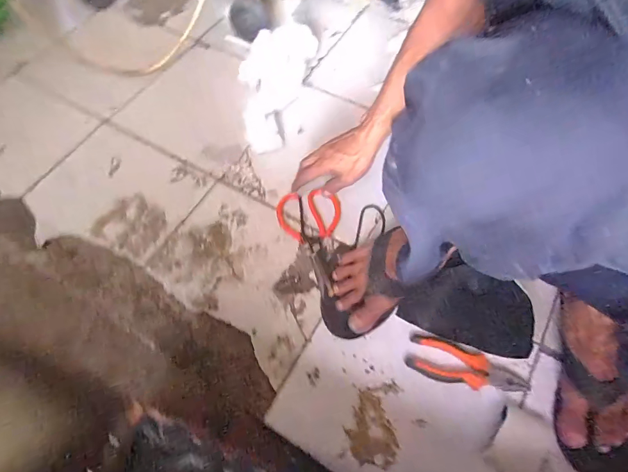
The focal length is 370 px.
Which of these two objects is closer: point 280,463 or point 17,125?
point 280,463

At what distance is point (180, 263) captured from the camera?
0.621m

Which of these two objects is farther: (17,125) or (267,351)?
(17,125)

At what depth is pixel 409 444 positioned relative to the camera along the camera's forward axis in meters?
0.491

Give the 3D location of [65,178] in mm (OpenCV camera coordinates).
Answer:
(-466, -107, 692)

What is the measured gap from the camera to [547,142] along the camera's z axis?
168 mm

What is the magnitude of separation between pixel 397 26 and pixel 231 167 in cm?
53.7

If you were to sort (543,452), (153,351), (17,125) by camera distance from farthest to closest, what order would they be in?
(17,125)
(153,351)
(543,452)

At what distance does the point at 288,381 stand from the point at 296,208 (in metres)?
0.284

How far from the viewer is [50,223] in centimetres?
65.9

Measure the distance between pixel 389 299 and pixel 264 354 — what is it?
0.673 feet

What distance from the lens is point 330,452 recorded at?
48.9cm

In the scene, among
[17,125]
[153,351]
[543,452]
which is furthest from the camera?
[17,125]

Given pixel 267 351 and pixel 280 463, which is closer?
pixel 280 463

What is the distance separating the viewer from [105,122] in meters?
0.750

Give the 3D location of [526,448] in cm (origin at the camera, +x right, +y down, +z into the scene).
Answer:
(27.4, 27.4, 47.7)

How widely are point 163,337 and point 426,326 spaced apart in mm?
403

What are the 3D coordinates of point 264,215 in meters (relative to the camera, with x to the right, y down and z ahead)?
(-0.087, -0.037, 0.655)

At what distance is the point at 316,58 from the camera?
0.845m

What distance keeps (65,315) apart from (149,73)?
0.543 meters

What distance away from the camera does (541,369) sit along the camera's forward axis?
52.8 centimetres

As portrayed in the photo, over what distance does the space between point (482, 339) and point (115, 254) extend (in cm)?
60.9

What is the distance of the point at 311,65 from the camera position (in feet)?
2.771
